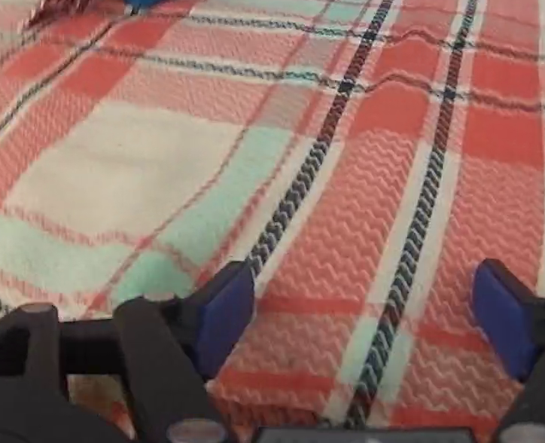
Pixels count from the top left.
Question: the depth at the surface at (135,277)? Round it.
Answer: 0.16 m

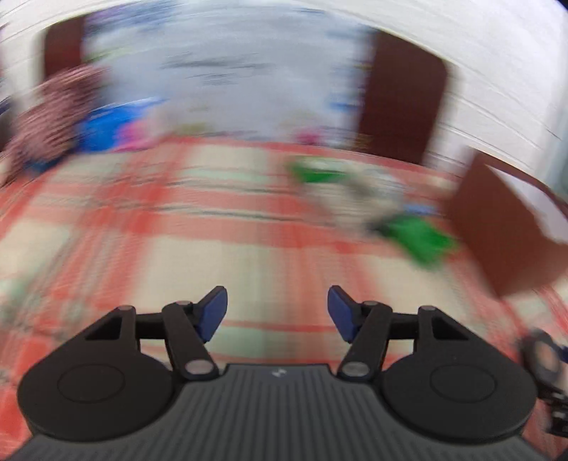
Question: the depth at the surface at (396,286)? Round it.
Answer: 0.22 m

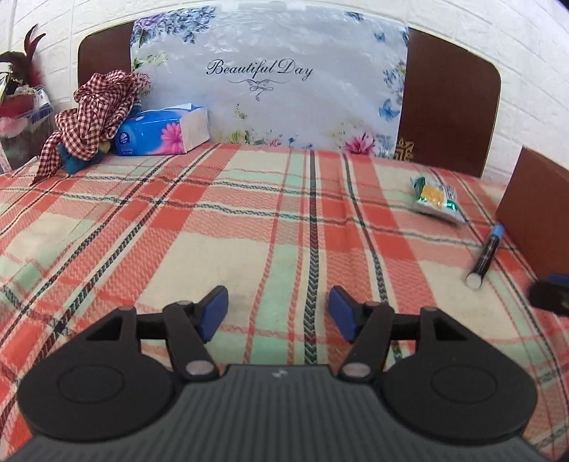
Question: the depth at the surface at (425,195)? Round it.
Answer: 0.26 m

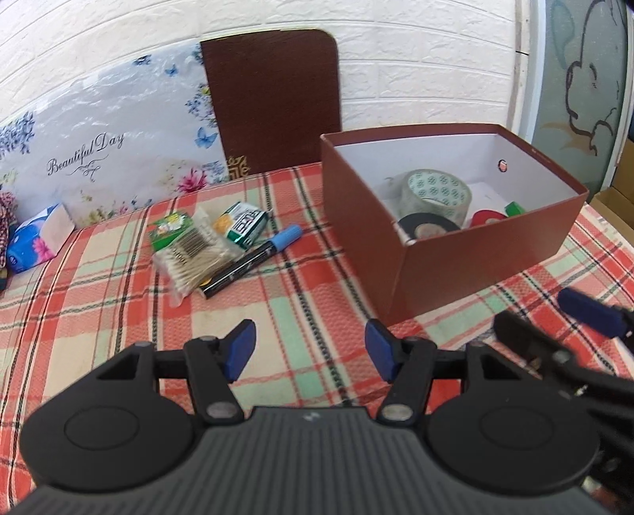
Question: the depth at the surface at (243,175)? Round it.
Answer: 0.49 m

